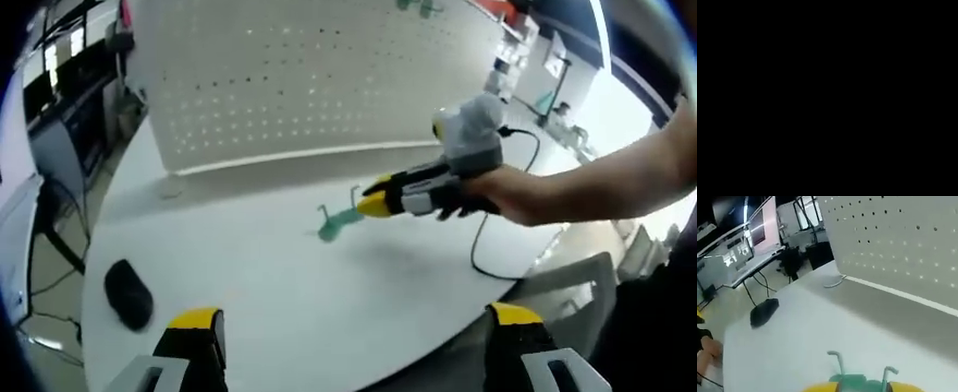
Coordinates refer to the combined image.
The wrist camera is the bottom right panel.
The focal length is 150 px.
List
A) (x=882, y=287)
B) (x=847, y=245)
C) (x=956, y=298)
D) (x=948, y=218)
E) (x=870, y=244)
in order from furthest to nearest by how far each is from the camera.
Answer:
(x=847, y=245) > (x=882, y=287) > (x=870, y=244) > (x=956, y=298) > (x=948, y=218)

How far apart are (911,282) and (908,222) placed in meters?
0.099

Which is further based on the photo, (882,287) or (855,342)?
(882,287)

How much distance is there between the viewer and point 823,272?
49.9cm

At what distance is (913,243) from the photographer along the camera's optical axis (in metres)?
0.185

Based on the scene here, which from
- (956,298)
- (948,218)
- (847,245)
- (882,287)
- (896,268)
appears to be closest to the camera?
(948,218)

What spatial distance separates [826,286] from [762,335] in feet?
0.649

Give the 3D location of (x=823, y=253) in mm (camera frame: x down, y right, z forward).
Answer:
(-676, -78, 2538)

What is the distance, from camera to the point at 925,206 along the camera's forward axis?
0.141 meters

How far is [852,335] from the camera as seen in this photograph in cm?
22.0

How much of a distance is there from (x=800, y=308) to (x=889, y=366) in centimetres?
23.7

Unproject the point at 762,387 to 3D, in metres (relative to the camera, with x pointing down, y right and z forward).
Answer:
(0.134, -0.107, 0.188)

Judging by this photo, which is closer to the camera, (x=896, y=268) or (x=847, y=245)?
(x=896, y=268)

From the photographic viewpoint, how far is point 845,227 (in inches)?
11.71

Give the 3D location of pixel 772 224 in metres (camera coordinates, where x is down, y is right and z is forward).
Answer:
(-0.290, -0.241, 0.574)

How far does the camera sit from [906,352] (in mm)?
159

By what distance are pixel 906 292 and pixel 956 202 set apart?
174 millimetres

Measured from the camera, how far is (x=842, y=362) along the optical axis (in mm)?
183

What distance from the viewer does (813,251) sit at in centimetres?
258.3

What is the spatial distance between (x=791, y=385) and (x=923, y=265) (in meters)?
0.250

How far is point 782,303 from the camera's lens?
0.413 metres

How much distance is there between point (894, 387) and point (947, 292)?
6.53 inches

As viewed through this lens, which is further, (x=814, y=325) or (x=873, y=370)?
(x=814, y=325)
